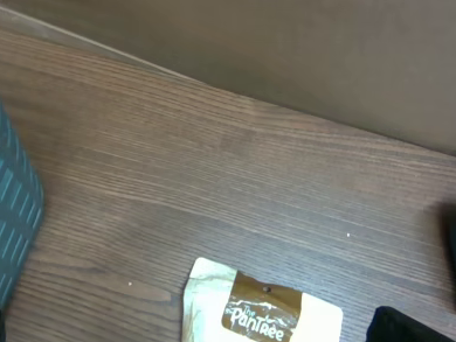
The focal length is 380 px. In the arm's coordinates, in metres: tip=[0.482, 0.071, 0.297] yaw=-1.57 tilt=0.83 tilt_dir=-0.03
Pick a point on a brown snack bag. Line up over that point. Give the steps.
Brown snack bag: pixel (262, 329)
Going straight down, the gripper lands at: (169, 336)
Offset right in the picture ≈ 0.086 m
Offset up in the picture ≈ 0.006 m
Picture right, in the arm's axes = (cos(yaw), sin(yaw)) = (cos(-1.57), sin(-1.57)) = (0.001, -1.000)
Picture up, in the arm's axes = (-sin(yaw), cos(yaw)) = (1.000, 0.001)
Move = offset right × picture right + offset up × picture up = 0.086 × (0.001, -1.000) + 0.006 × (1.000, 0.001) = (0.006, -0.086) m
New position = tip + move = (0.482, 0.071) + (0.006, -0.086) = (0.488, -0.015) m
Distance to move = √(0.006² + (-0.086)²) = 0.086 m
Lined up already (within 0.02 m)? 0.086 ≥ 0.02, so no
